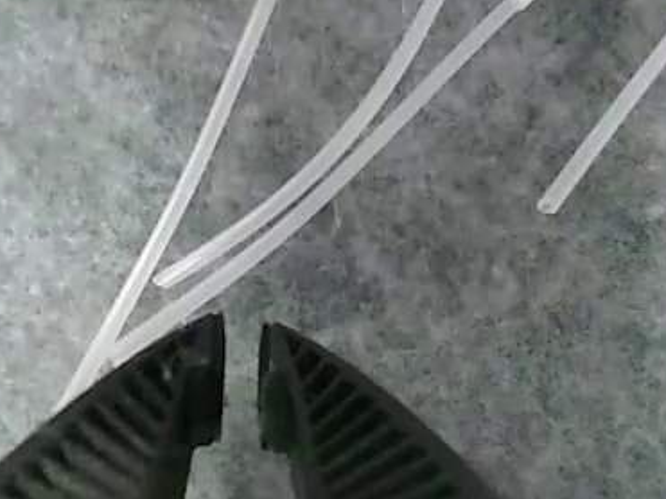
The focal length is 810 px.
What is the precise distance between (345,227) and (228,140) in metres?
0.025

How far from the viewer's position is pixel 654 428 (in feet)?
0.479

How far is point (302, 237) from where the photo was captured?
14.0 centimetres

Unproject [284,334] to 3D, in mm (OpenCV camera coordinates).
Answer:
(-8, 13, 126)

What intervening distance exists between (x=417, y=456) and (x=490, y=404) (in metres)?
0.046

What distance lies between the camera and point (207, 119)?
139mm

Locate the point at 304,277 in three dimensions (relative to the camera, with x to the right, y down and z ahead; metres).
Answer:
(-0.005, 0.005, 0.140)

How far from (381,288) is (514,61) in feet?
0.157

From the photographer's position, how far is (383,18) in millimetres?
145

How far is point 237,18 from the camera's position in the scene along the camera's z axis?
0.464 feet

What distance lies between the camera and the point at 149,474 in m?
0.094

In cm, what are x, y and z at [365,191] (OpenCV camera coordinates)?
(0.6, -1.0, 14.2)

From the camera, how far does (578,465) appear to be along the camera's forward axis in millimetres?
144

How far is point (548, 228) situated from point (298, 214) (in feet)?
0.146

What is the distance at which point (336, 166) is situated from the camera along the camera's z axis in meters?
0.142

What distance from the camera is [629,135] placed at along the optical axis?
0.149 m

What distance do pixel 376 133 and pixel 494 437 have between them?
56 mm

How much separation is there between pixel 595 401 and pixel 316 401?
0.193ft
